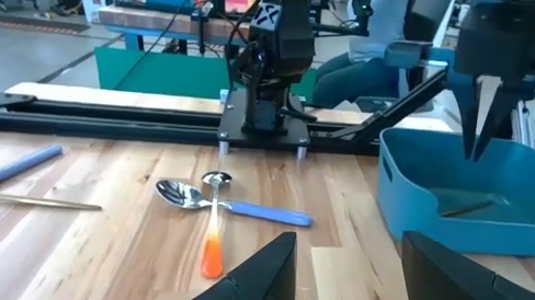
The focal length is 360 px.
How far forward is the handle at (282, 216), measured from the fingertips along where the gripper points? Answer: 246 mm.
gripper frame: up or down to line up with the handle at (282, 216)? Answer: Down.
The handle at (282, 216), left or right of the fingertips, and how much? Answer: Left by 51 mm.
